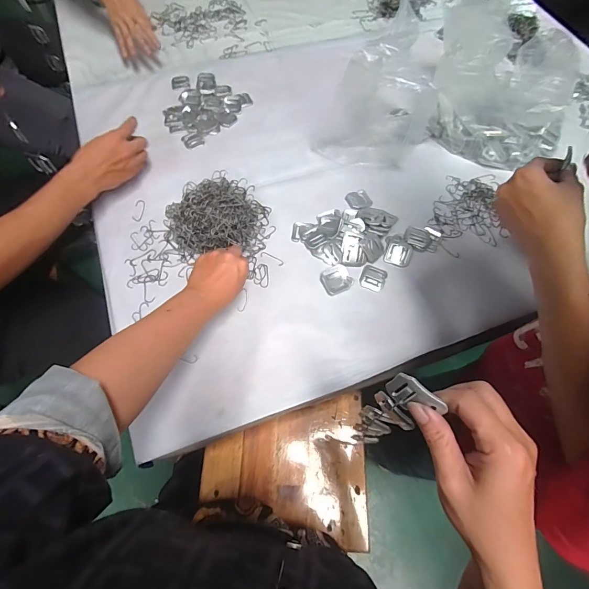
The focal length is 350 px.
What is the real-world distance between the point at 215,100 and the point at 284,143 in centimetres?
18.7

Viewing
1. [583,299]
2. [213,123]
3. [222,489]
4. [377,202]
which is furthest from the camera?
[213,123]

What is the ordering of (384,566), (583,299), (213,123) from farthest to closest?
(384,566) > (213,123) > (583,299)

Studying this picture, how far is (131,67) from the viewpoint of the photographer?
0.812m

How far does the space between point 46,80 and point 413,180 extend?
1121mm

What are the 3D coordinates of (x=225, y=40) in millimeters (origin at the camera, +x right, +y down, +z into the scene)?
(-173, -632, 873)

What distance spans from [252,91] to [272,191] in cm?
28.6

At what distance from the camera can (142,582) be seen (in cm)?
22.3

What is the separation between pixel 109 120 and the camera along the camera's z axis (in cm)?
71.8

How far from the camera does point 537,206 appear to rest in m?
0.335

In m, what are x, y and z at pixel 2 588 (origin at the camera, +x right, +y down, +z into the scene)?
(-0.137, 0.138, 0.164)

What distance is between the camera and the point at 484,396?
9.91 inches

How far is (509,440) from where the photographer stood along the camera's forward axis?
0.222 metres

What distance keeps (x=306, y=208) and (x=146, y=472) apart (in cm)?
107.3

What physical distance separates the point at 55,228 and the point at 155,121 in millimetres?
334

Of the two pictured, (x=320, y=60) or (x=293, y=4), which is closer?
(x=320, y=60)

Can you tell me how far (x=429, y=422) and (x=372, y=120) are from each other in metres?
0.641

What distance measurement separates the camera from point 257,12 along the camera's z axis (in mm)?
934

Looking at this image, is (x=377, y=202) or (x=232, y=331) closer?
(x=232, y=331)

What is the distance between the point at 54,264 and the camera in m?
0.787

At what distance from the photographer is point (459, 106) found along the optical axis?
0.682 m

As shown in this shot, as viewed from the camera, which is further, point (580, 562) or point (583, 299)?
point (583, 299)

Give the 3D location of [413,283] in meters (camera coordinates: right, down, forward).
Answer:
(0.198, -0.019, 0.583)
